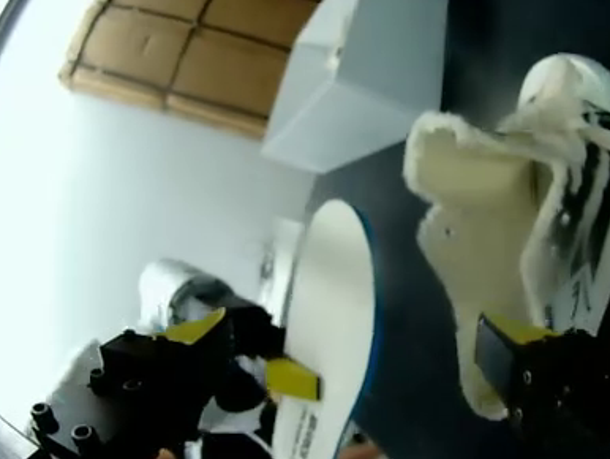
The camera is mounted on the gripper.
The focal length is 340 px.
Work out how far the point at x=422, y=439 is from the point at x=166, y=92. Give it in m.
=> About 1.46 metres.
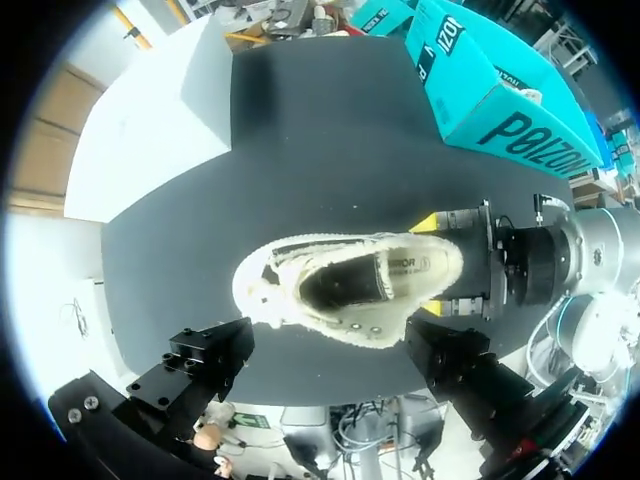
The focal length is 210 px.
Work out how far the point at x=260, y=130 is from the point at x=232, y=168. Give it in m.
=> About 0.07 metres.
